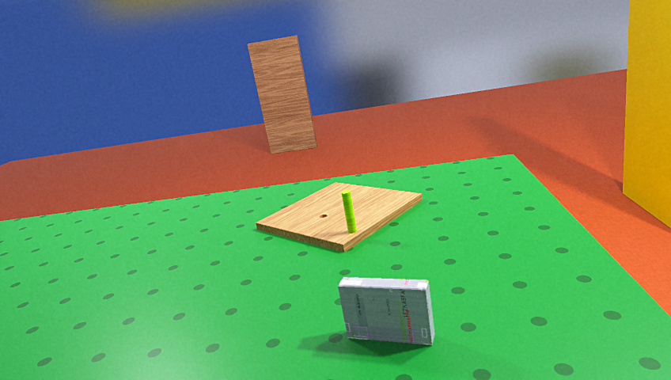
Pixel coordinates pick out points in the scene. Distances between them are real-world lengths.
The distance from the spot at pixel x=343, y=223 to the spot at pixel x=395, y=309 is 23.1cm.
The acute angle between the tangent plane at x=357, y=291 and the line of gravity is 0 deg.
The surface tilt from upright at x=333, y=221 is 90 deg.
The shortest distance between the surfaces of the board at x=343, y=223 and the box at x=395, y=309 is 14.2cm.
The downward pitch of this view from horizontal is 19 deg.
